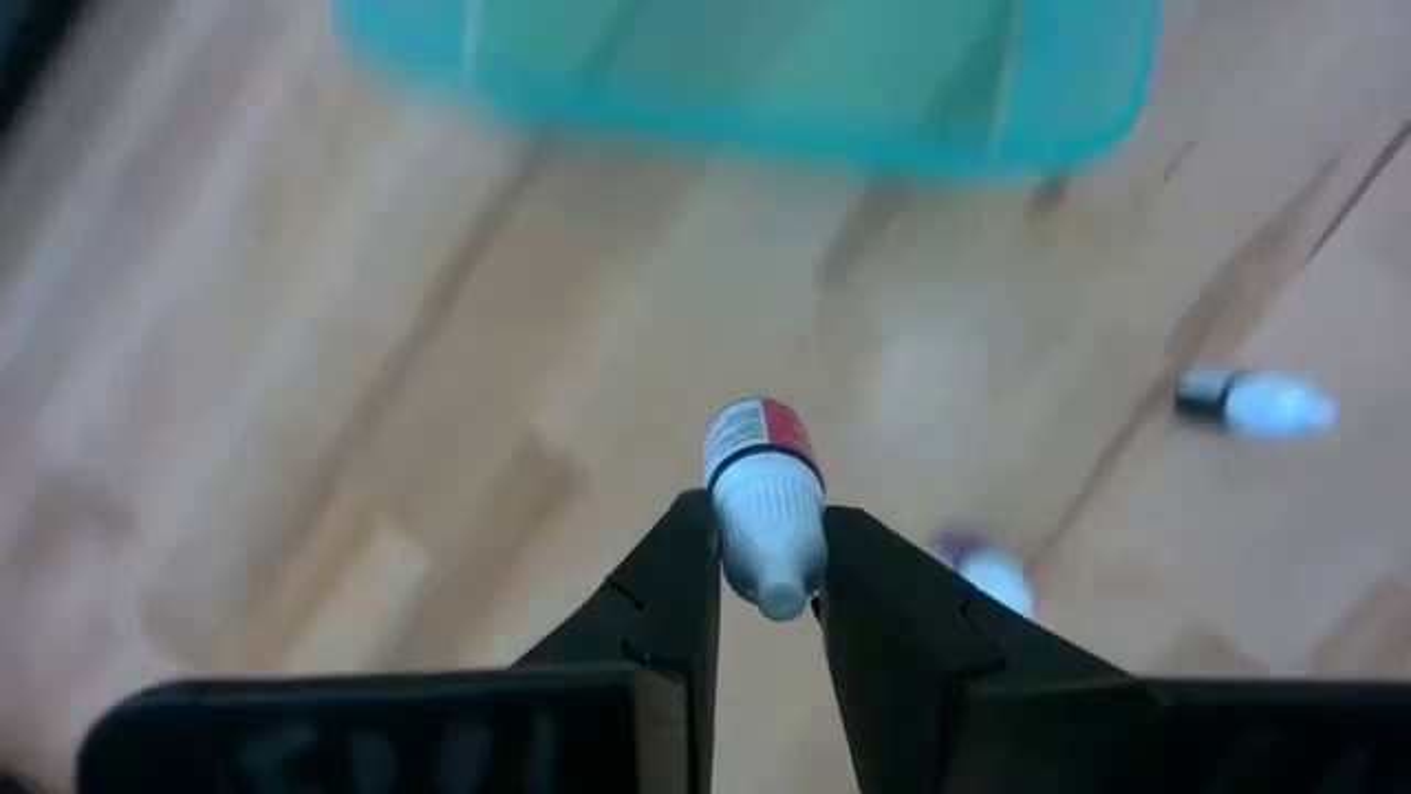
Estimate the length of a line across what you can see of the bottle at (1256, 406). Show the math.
Real size ≈ 1.9 cm
Opposite edges: (1254, 434), (1259, 371)
Apparent size = √((1259 - 1254)² + (434 - 371)²) = 63 px
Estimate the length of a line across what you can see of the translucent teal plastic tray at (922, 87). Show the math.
Real size ≈ 23.0 cm
Opposite edges: (426, 88), (1145, 88)
Apparent size = 1145 - 426 = 719 px
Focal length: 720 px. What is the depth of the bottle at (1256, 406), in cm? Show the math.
Distance = focal length · real size / apparent size = 720 · 1.9 / 63 = 21.7 cm
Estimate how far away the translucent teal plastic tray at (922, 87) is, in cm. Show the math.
Distance = focal length · real size / apparent size = 720 · 23.0 / 719 = 23.0 cm
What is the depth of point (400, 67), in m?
0.224
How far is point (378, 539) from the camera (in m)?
0.240
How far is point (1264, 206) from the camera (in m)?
0.231
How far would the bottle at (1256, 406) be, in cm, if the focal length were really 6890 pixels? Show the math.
Distance = focal length · real size / apparent size = 6890 · 1.9 / 63 = 207.8 cm
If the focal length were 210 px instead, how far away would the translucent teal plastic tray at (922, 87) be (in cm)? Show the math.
Distance = focal length · real size / apparent size = 210 · 23.0 / 719 = 6.7 cm
